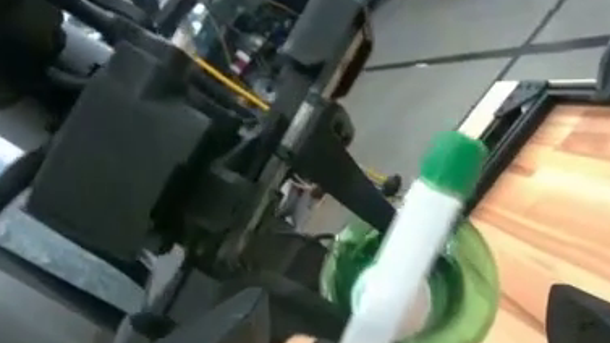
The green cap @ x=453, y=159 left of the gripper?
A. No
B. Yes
A
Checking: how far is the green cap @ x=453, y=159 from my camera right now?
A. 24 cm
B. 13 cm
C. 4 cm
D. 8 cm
B
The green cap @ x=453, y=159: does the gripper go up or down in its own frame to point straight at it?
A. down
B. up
B
